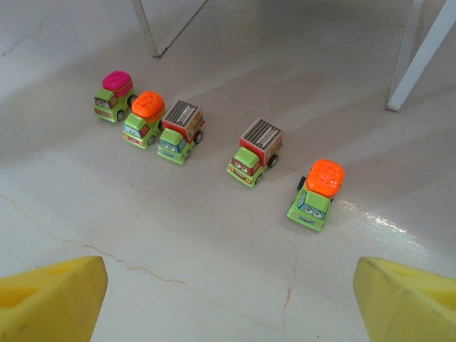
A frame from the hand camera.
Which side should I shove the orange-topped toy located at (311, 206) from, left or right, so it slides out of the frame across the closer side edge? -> Left
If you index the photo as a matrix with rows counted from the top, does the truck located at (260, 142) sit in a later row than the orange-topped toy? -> No
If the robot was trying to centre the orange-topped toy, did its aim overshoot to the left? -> Yes
